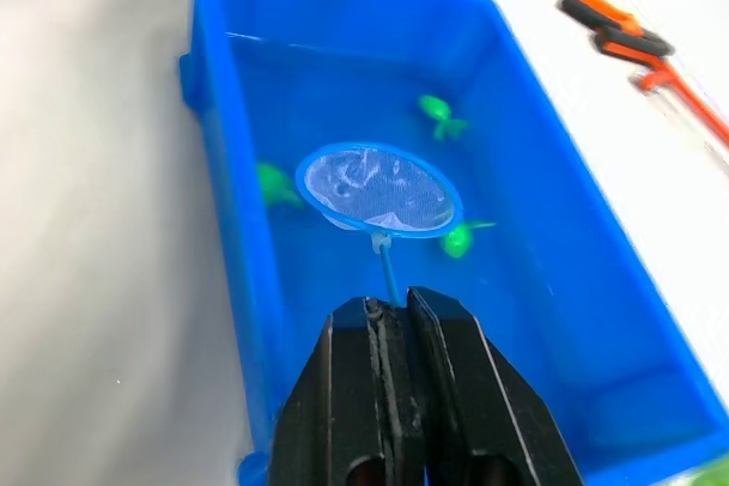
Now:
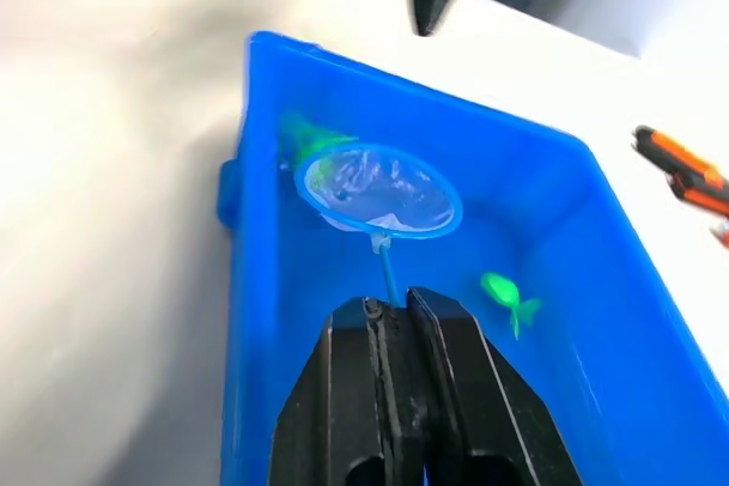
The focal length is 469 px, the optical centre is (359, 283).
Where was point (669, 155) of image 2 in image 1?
[590, 10]
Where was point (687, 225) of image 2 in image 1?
[609, 78]
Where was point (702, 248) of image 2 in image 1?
[621, 98]
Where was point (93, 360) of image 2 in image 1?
[147, 280]
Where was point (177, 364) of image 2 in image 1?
[212, 271]
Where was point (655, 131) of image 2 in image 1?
out of view
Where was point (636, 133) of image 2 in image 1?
out of view
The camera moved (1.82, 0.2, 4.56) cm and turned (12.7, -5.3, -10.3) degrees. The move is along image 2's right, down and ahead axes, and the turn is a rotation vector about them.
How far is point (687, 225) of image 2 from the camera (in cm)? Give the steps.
Same point in image 1: (609, 78)
Lens distortion: small
Corrected for the turn = (609, 78) rotated by (-12.7, 5.3, 10.3) degrees = (674, 234)
Disparity in x = 674 − 687 = -13 px
Pixels from centre = 674 − 359 = 315 px
Depth = (focal length × move right − pixels from centre × move ahead) / disparity = (469 × 1.82 − 315 × 4.56) / (-13) = (853.58 − 1436.4) / (-13) = -582.82 / (-13) = 44.8 cm
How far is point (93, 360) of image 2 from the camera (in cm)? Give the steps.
Same point in image 1: (147, 280)
Lens distortion: small
Corrected for the turn = (147, 280) rotated by (-12.7, 5.3, 10.3) degrees = (189, 349)
Disparity in x = 189 − 93 = 96 px
Pixels from centre = 189 − 359 = -170 px
Depth = (focal length × move right − pixels from centre × move ahead) / disparity = (469 × 1.82 − (-170) × 4.56) / 96 = (853.58 − (-775.2)) / 96 = 1628.78 / 96 = 17.0 cm
